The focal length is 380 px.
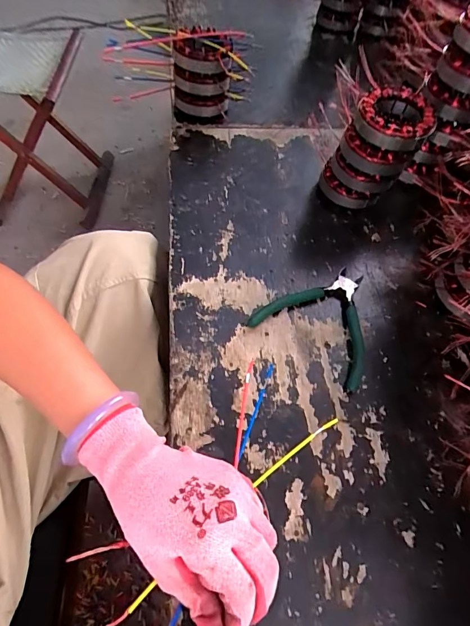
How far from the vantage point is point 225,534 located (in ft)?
0.761

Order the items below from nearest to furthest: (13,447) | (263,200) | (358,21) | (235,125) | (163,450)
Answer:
(163,450)
(13,447)
(263,200)
(235,125)
(358,21)

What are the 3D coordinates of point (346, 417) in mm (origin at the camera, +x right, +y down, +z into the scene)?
(108, 102, 372)

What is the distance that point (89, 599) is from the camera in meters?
0.724

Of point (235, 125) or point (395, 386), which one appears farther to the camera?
point (235, 125)

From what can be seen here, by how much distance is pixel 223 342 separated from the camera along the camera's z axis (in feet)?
1.320

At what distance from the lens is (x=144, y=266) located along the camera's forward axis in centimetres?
45.5

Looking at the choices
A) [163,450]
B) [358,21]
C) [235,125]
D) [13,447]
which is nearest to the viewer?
[163,450]

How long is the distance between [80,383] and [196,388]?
110mm

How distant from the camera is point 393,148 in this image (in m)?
0.432

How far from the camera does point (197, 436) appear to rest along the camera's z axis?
0.346 meters

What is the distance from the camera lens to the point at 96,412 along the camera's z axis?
27.8 centimetres

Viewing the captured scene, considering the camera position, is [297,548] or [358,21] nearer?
[297,548]

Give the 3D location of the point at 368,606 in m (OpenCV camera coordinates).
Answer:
(0.102, 0.223, 0.292)

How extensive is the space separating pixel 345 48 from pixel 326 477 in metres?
0.779

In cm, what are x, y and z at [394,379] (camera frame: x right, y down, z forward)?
(16.7, 6.9, 40.0)

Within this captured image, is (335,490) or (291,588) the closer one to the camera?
(291,588)

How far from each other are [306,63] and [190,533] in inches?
34.90

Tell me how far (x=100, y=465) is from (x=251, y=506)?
0.350ft

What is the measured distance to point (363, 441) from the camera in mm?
361

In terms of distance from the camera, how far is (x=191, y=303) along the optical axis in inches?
16.75

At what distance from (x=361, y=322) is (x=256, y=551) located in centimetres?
27.2

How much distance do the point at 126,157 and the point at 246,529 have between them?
1.632 meters
